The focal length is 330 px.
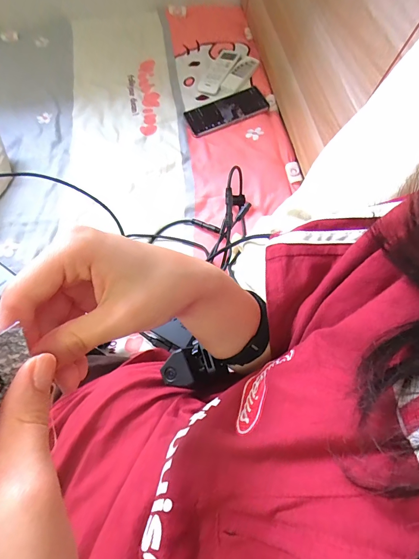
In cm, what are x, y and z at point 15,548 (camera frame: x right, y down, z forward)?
(-5.7, 7.9, 9.6)

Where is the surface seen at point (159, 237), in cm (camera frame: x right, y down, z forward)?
(-8.2, -7.0, 54.1)

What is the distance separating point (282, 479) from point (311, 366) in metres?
0.06

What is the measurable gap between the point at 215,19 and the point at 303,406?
0.95 metres

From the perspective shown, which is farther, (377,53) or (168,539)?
(377,53)

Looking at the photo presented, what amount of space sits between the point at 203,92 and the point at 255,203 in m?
0.32

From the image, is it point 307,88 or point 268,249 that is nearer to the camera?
point 268,249

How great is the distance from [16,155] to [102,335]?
2.154ft

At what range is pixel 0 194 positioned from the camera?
0.60 m

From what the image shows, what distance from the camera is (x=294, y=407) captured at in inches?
6.67

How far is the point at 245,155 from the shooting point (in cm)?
62.2

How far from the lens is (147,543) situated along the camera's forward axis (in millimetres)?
188

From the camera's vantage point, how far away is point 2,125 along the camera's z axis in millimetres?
696

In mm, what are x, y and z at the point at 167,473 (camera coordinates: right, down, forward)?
(-27, 122, 206)

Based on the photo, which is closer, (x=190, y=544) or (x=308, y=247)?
(x=190, y=544)

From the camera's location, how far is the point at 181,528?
0.18m

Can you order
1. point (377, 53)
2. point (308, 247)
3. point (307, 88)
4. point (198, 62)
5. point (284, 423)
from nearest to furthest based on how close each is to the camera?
1. point (284, 423)
2. point (308, 247)
3. point (377, 53)
4. point (307, 88)
5. point (198, 62)

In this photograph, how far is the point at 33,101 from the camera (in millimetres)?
742

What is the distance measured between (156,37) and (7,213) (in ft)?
1.85

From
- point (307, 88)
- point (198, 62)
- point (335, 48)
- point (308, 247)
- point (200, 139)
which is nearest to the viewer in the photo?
point (308, 247)

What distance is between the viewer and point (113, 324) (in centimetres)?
16.5

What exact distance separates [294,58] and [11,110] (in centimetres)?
60.8

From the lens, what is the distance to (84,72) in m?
0.77
